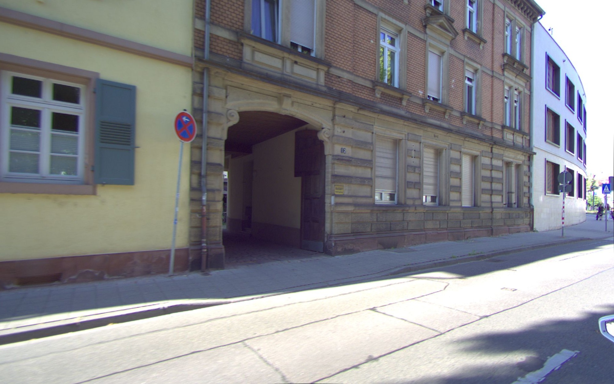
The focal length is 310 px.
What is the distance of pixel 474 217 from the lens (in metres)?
13.8

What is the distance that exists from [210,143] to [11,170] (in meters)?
3.32

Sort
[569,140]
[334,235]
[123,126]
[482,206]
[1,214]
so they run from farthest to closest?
[569,140] > [482,206] > [334,235] > [123,126] > [1,214]

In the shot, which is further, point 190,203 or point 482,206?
point 482,206

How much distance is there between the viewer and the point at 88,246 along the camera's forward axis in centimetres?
570

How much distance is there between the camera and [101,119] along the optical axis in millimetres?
5764

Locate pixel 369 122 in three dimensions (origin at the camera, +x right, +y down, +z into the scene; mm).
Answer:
(1889, -2155, 9881)

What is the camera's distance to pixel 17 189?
5.11m

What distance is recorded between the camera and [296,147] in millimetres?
10287

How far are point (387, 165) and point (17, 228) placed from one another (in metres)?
9.43

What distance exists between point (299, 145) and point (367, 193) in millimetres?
2628

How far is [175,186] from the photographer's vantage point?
625 cm

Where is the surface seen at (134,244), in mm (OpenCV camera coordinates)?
(-3362, 914, 6045)

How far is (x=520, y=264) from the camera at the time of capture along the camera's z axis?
26.2 ft

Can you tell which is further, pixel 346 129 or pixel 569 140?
pixel 569 140

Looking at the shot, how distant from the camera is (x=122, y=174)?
19.5 ft

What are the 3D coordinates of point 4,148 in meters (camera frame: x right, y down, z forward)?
(-5.10, -0.73, 5.27)

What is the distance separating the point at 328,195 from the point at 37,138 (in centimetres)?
638

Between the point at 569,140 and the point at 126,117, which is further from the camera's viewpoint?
the point at 569,140

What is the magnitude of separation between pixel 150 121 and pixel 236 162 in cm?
961

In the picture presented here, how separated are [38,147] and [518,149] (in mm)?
18992

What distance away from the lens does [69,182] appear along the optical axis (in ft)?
18.0

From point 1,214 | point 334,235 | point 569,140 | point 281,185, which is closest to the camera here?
point 1,214
